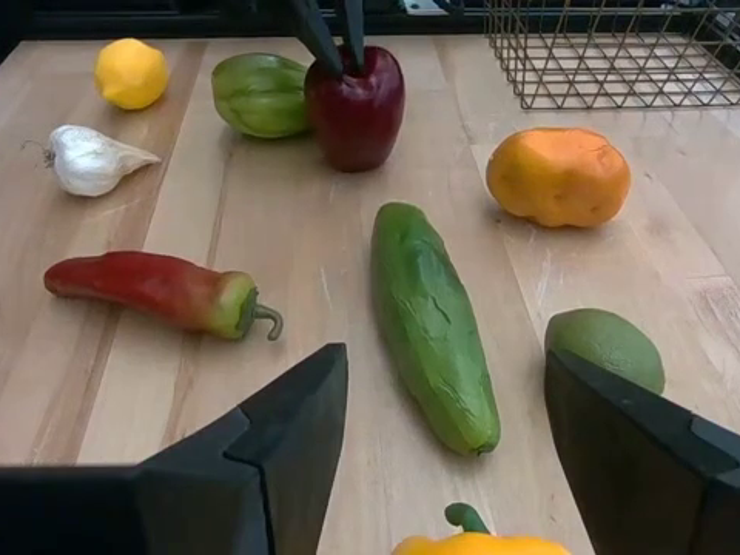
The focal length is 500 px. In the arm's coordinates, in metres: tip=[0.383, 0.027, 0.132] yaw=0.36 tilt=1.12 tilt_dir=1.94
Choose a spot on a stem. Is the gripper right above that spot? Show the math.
Stem: pixel (461, 515)
Where the gripper would land: (440, 527)
Gap right in the picture ~ 0.007 m
Gap up in the picture ~ 0.003 m
Picture right, in the arm's axes = (cos(yaw), sin(yaw)) = (cos(0.36), sin(0.36)) = (0.936, 0.352)
Picture up, in the arm's axes = (-sin(yaw), cos(yaw)) = (-0.352, 0.936)
Move = gap right * picture right + gap up * picture up = 0.007 * (0.936, 0.352) + 0.003 * (-0.352, 0.936) = (0.005, 0.005) m
Goal = tip + move = (0.383, 0.027) + (0.005, 0.005) = (0.388, 0.032) m
Distance to move = sqrt(0.005**2 + 0.005**2) = 0.007 m
Lined up (within 0.02 m)? 0.007 < 0.02, so yes
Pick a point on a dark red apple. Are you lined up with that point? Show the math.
Dark red apple: pixel (356, 100)
Where the gripper would land: (440, 527)
Gap right in the picture ~ -0.045 m
Gap up in the picture ~ 0.246 m
Picture right, in the arm's axes = (cos(yaw), sin(yaw)) = (cos(0.36), sin(0.36)) = (0.936, 0.352)
Picture up, in the arm's axes = (-sin(yaw), cos(yaw)) = (-0.352, 0.936)
Move = gap right * picture right + gap up * picture up = -0.045 * (0.936, 0.352) + 0.246 * (-0.352, 0.936) = (-0.129, 0.214) m
Goal = tip + move = (0.383, 0.027) + (-0.129, 0.214) = (0.254, 0.241) m
Distance to move = sqrt((-0.129)**2 + 0.214**2) = 0.250 m
Lined up (within 0.02 m)? 0.250 >= 0.02, so no
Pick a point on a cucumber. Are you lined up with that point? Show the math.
Cucumber: pixel (424, 315)
Where the gripper would land: (440, 527)
Gap right in the picture ~ -0.004 m
Gap up in the picture ~ 0.094 m
Picture right, in the arm's axes = (cos(yaw), sin(yaw)) = (cos(0.36), sin(0.36)) = (0.936, 0.352)
Picture up, in the arm's axes = (-sin(yaw), cos(yaw)) = (-0.352, 0.936)
Move = gap right * picture right + gap up * picture up = -0.004 * (0.936, 0.352) + 0.094 * (-0.352, 0.936) = (-0.037, 0.087) m
Goal = tip + move = (0.383, 0.027) + (-0.037, 0.087) = (0.346, 0.114) m
Distance to move = sqrt((-0.037)**2 + 0.087**2) = 0.095 m
Lined up (within 0.02 m)? 0.095 >= 0.02, so no
